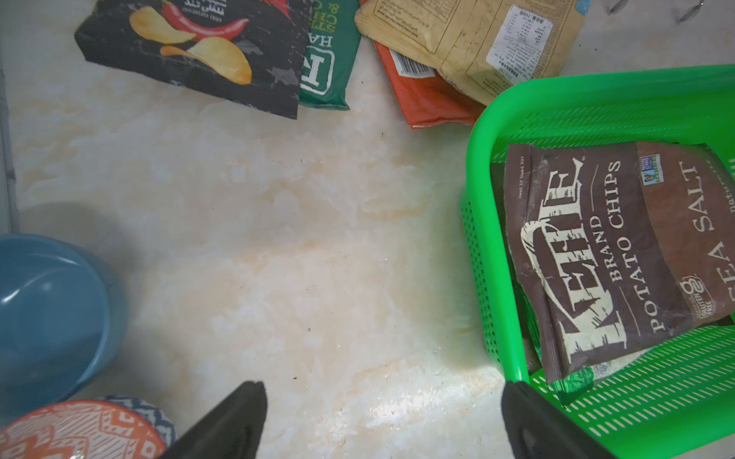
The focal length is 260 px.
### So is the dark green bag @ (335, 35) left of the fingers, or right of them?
left

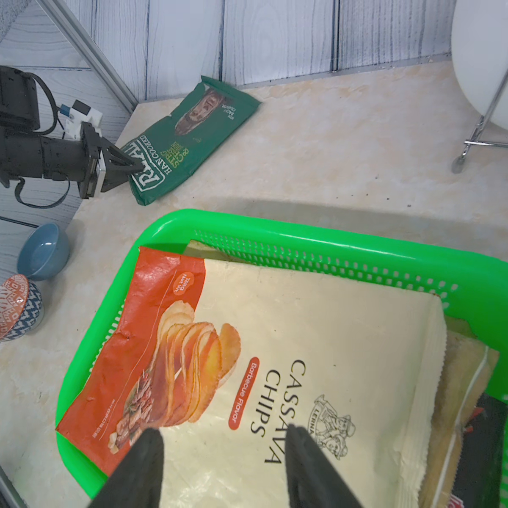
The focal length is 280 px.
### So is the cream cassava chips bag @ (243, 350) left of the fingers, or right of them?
right

